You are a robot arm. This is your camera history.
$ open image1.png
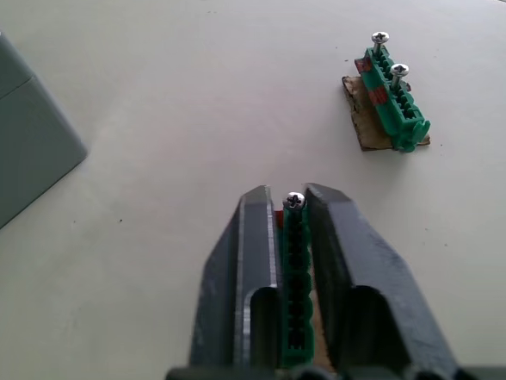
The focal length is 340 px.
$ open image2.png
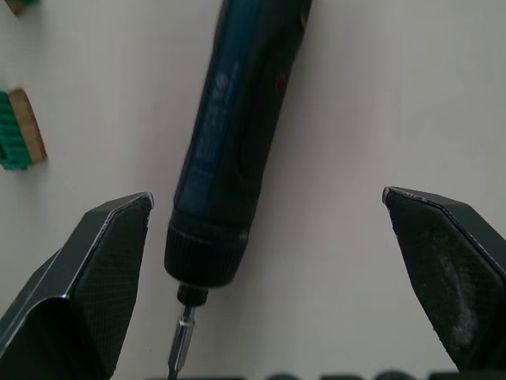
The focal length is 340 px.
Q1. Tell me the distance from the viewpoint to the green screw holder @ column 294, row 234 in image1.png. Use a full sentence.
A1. In camera coordinates, the green screw holder @ column 294, row 234 in image1.png has a depth of 9.9 cm.

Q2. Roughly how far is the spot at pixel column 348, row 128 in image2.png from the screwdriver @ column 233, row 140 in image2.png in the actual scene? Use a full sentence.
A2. In the real scene, the spot at pixel column 348, row 128 in image2.png and the screwdriver @ column 233, row 140 in image2.png are separated by 5.7 cm, point to point.

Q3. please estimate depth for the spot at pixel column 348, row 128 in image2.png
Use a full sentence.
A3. The spot at pixel column 348, row 128 in image2.png sits 15.4 cm from the camera.

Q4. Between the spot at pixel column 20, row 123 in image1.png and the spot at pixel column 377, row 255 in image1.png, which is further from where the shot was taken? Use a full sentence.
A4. When the spot at pixel column 377, row 255 in image1.png and the spot at pixel column 20, row 123 in image1.png are compared by camera distance, the farther is the spot at pixel column 20, row 123 in image1.png.

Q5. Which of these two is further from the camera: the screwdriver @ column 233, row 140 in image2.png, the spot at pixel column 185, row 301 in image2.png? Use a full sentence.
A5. When the screwdriver @ column 233, row 140 in image2.png and the spot at pixel column 185, row 301 in image2.png are compared by camera distance, the farther is the spot at pixel column 185, row 301 in image2.png.

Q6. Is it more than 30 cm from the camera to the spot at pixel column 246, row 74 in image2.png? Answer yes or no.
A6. No.

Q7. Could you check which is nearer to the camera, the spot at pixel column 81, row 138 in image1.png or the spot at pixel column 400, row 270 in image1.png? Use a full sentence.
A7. Between the spot at pixel column 81, row 138 in image1.png and the spot at pixel column 400, row 270 in image1.png, the one more in the foreground is the spot at pixel column 400, row 270 in image1.png.

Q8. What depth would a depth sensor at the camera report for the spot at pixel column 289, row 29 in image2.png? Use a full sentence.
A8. The spot at pixel column 289, row 29 in image2.png lies at roughly 12.6 cm from the camera.

